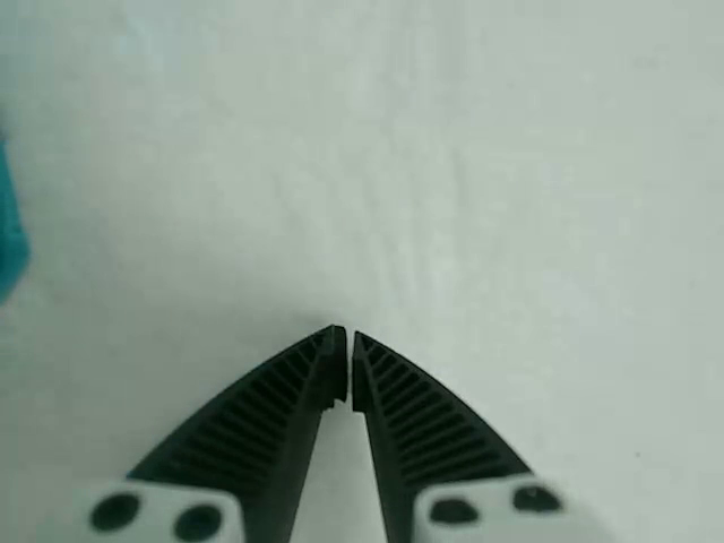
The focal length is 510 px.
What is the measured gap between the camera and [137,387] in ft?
0.465

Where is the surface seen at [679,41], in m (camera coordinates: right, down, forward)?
(0.104, -0.071, 0.164)

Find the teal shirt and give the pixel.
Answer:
(10, 243)

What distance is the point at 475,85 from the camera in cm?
15.3

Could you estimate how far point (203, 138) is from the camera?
0.459ft

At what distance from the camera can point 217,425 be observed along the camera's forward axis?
0.094 metres

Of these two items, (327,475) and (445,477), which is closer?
(445,477)

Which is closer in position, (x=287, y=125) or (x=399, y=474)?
(x=399, y=474)

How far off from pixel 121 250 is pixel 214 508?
0.086 meters

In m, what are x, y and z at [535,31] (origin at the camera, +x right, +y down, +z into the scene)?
(0.054, -0.070, 0.156)

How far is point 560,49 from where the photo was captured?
15.8 centimetres

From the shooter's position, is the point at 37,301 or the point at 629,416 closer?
the point at 37,301

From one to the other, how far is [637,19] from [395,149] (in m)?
0.089

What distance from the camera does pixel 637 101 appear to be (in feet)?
0.536

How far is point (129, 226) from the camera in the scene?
139 mm

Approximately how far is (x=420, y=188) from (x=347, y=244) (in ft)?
0.089

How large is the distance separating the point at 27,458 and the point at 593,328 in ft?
0.556

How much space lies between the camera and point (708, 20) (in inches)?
6.46
